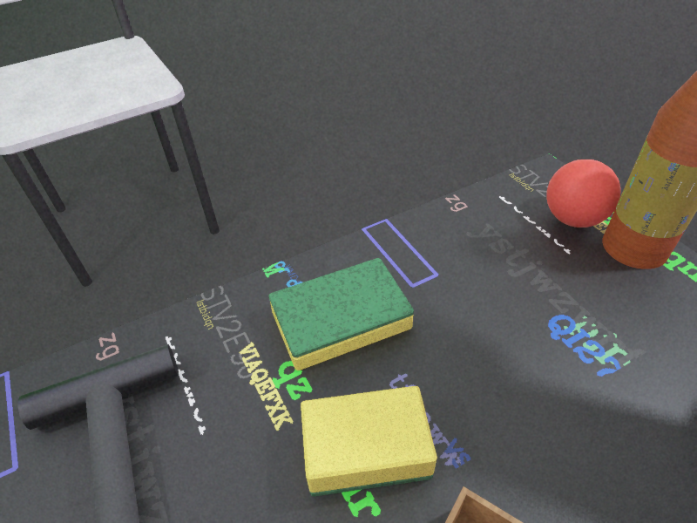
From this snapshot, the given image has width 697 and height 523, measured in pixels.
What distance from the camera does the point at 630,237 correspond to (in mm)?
466

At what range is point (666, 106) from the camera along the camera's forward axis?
0.40 metres

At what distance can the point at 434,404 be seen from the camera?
1.289 feet

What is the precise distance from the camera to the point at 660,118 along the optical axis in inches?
15.91

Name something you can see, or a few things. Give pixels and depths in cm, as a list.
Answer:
- hammer (104,423): 36.5 cm
- sponge (340,312): 42.6 cm
- ball (583,193): 47.8 cm

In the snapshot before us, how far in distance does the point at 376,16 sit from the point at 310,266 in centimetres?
252.8

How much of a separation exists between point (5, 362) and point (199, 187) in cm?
64.3

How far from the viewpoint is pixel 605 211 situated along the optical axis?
0.48 metres

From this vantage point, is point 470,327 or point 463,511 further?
point 470,327

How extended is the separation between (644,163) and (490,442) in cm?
26.2

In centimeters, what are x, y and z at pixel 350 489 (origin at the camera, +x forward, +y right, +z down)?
(34.8, 0.1, 15.4)

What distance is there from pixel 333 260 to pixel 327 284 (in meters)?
0.06

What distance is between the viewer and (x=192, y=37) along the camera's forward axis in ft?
8.44

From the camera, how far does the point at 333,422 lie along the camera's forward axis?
1.151 ft

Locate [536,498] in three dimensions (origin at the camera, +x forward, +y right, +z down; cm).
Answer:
(34.3, 12.5, 15.8)

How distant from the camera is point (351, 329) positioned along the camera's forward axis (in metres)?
0.41

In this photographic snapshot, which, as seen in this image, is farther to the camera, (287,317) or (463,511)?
(287,317)

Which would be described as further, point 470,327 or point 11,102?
point 11,102
